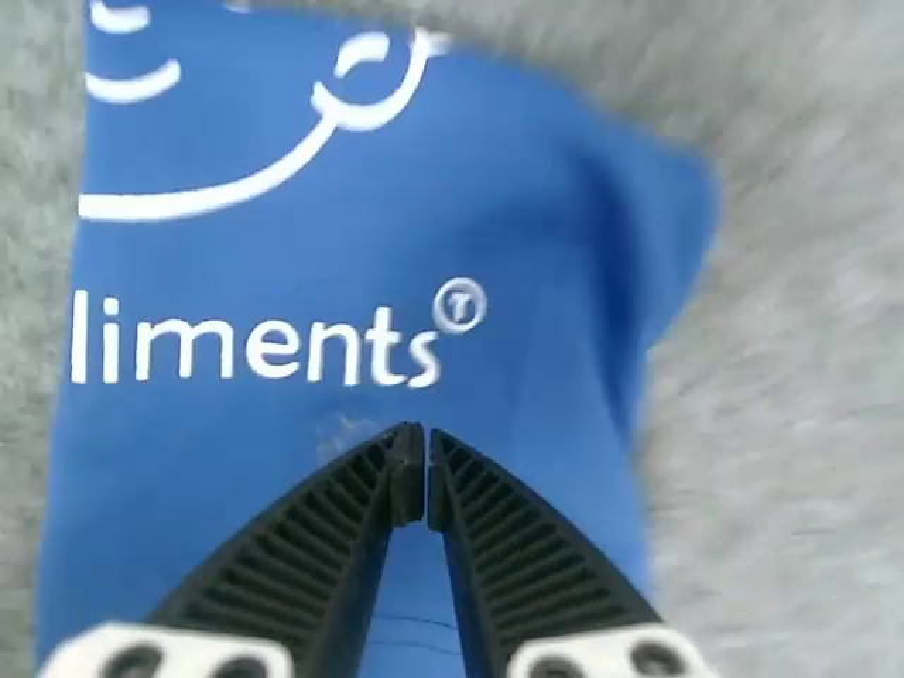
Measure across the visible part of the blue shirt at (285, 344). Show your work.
True size ≈ 14.3 cm
Opposite edges: (70, 326), (642, 375)
Size in pixels = √((642 − 70)² + (375 − 326)²) = 574 px
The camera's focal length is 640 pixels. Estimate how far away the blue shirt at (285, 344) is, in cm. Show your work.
Distance from the camera = focal length × true size ÷ size in pixels = 640 × 14.3 ÷ 574 = 15.9 cm
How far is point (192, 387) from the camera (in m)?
0.151
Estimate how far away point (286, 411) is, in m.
0.156
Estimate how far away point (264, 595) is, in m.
0.085
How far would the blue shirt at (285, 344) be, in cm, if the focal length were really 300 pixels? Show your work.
Distance from the camera = focal length × true size ÷ size in pixels = 300 × 14.3 ÷ 574 = 7.5 cm
